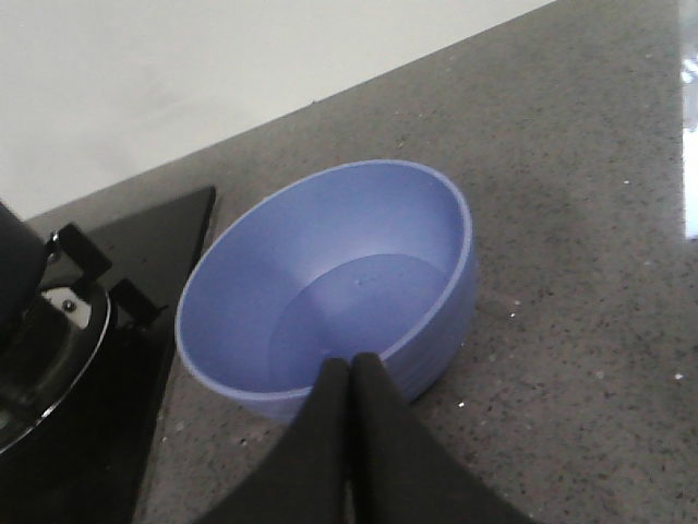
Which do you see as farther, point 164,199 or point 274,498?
point 164,199

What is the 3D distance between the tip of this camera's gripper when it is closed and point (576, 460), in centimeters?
13.9

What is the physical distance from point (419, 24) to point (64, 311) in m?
0.414

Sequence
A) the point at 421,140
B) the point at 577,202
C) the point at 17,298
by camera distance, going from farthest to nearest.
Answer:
1. the point at 421,140
2. the point at 17,298
3. the point at 577,202

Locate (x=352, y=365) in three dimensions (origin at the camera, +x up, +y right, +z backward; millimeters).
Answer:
(-23, 0, -108)

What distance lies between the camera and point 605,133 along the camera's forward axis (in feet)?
1.135

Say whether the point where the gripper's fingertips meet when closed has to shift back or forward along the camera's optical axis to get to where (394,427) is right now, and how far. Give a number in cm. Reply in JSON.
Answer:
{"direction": "back", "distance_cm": 3.4}

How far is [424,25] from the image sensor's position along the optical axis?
53.5 cm

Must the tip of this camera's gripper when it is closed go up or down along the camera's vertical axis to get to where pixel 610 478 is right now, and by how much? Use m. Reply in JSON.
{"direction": "down", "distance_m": 0.054}

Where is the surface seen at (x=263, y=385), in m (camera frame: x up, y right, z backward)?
(-0.068, -0.046, -0.271)

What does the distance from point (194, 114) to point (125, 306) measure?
250 millimetres

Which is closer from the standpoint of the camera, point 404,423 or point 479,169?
point 404,423

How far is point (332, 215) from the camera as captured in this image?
310 mm

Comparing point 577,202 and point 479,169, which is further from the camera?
point 479,169

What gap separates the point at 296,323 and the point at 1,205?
8.63 inches

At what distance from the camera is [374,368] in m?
0.105

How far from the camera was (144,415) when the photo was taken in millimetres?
324

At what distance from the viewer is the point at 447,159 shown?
39.6cm

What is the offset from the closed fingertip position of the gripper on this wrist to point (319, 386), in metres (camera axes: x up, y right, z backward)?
(0.007, -0.007, 0.019)

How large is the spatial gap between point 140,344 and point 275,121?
29.1 centimetres

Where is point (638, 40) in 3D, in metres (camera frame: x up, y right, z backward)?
(0.159, 0.217, -0.409)

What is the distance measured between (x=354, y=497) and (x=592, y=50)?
0.425 metres

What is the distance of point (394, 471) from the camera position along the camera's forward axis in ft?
0.235

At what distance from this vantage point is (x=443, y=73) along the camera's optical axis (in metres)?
0.498

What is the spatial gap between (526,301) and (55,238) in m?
0.341

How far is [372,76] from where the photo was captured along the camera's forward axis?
0.564 m

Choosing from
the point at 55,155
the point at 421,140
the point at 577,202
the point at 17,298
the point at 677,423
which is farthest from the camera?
the point at 55,155
